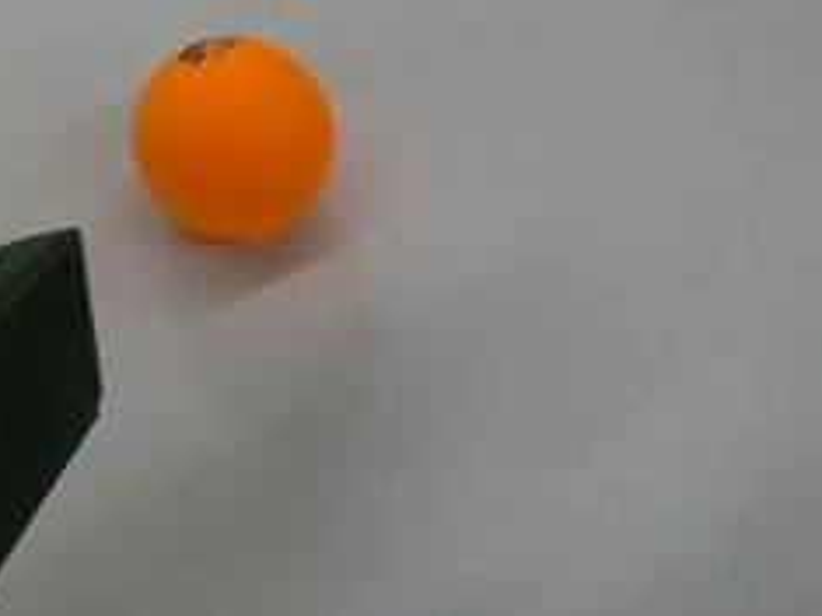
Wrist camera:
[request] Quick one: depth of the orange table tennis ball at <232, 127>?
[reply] About 13.8 cm from the camera.
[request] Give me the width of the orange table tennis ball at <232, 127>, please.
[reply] Looks like 3.8 cm.
